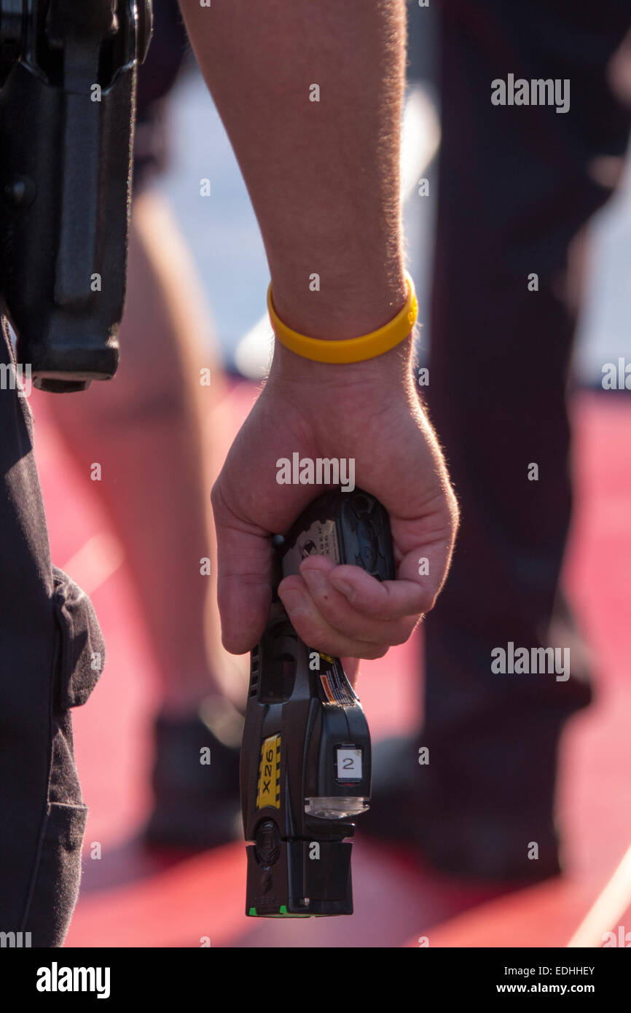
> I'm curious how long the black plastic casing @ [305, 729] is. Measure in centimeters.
19.5 cm
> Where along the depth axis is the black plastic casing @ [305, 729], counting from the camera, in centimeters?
85.2 cm
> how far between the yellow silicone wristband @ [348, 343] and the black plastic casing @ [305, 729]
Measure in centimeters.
17.7 cm
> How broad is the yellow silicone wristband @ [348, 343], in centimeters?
1.1 cm
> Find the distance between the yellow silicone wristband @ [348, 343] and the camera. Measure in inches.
33.8 in
